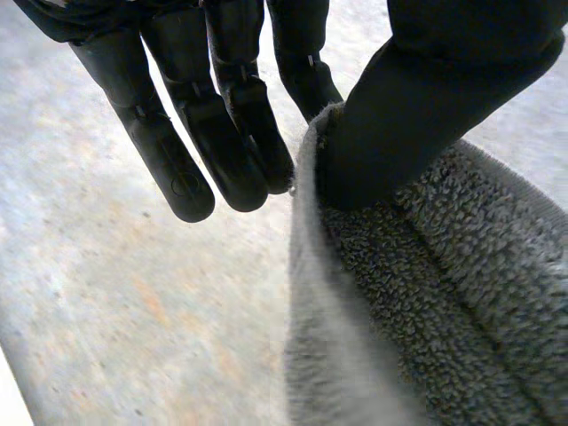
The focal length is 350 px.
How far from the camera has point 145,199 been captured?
65.6cm

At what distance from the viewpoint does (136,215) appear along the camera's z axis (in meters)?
0.64

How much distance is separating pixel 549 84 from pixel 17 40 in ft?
4.09

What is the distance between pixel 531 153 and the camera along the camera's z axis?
2.229ft

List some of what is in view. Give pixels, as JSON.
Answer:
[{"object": "towel", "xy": [427, 303]}]

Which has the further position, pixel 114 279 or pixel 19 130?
pixel 19 130

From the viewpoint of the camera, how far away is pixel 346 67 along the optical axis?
790 millimetres

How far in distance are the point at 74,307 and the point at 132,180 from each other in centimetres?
24.9

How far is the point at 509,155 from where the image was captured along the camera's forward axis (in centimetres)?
67.8

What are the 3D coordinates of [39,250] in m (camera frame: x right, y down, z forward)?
(-0.437, 0.062, 0.616)

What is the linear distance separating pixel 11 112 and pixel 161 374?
0.66 metres

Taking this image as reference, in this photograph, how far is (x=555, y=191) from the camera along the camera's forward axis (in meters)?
0.64

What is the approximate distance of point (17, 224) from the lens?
63.9 centimetres

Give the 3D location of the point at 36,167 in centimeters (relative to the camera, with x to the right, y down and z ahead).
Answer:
(-49.6, -9.8, 69.1)

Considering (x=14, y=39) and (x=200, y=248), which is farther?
(x=14, y=39)

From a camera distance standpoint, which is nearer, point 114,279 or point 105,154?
point 114,279

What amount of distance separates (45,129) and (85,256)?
1.061 ft

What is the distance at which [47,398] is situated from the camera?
51.7cm
